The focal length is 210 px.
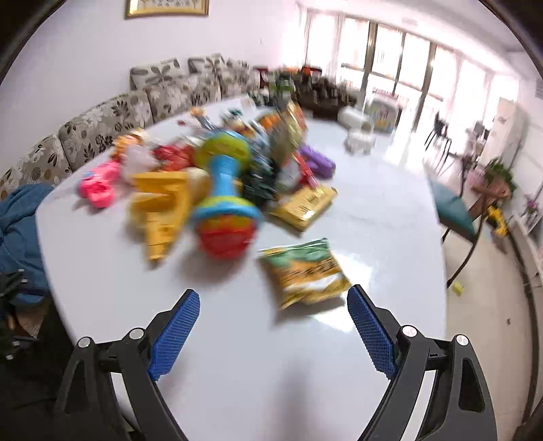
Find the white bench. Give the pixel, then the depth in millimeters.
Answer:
(373, 217), 276 millimeters

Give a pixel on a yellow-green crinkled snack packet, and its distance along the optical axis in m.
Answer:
(305, 271), 0.183 m

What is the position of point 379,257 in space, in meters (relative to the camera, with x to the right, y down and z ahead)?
(0.124, 0.027, 0.226)

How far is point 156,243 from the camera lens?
0.191 meters

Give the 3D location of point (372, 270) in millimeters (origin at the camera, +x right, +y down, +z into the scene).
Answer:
(109, 40, 214)

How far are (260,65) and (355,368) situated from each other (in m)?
3.389

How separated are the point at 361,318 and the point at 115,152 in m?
0.452

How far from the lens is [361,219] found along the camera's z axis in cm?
27.0

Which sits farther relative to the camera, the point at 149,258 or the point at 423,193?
the point at 423,193

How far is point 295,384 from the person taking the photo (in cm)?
13.4

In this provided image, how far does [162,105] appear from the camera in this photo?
1257 mm

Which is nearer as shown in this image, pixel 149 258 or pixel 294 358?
pixel 294 358

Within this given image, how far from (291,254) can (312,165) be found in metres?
0.187

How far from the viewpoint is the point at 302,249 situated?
0.657 feet

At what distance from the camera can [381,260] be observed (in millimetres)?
224

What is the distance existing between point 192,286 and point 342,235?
180mm

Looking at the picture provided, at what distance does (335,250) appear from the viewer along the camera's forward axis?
230 millimetres

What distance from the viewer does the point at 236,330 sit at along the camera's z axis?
0.163m

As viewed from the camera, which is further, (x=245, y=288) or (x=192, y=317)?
(x=245, y=288)
